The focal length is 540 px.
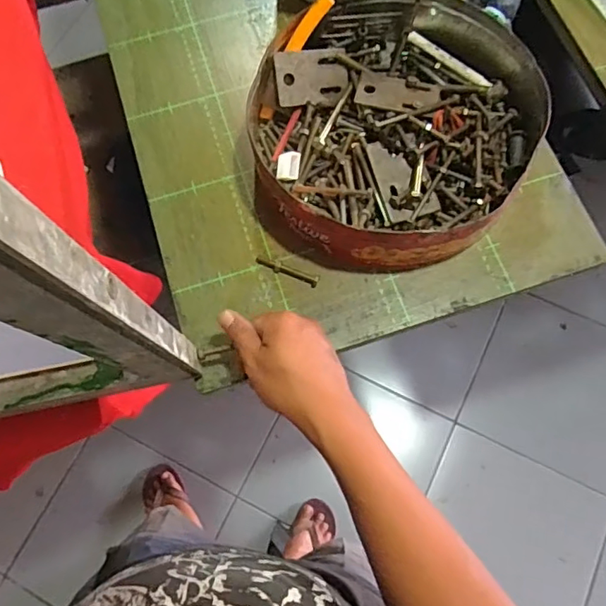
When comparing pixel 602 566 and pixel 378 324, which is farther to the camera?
pixel 602 566

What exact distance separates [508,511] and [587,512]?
0.17 m

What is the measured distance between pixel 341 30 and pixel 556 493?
115.9 cm

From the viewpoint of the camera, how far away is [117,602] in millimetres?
315

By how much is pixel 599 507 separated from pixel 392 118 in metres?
1.15

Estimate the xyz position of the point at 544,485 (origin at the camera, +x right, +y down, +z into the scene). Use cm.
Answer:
(56.1, 42.3, 129.2)

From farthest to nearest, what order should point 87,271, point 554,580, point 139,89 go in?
point 554,580
point 139,89
point 87,271

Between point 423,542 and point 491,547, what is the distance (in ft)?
3.56

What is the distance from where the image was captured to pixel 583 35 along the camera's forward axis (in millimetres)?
596

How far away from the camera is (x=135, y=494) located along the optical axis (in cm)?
130.4

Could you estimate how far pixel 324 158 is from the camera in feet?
1.74

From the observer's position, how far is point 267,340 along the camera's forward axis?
1.392 feet

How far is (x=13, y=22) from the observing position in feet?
1.99

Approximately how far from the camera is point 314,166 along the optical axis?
0.53 m

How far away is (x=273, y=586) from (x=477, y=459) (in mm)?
1119

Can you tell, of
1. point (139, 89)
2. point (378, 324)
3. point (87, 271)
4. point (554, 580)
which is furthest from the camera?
point (554, 580)

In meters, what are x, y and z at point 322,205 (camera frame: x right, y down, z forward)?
(0.018, -0.093, 0.518)

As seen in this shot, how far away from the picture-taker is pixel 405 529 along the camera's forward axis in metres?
0.35

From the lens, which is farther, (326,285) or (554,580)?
(554,580)

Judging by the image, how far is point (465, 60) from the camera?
557 millimetres

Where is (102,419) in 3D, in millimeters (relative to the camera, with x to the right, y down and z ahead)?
(-174, 101, 471)

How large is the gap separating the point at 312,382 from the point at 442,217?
215 millimetres

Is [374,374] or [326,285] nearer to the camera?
[326,285]
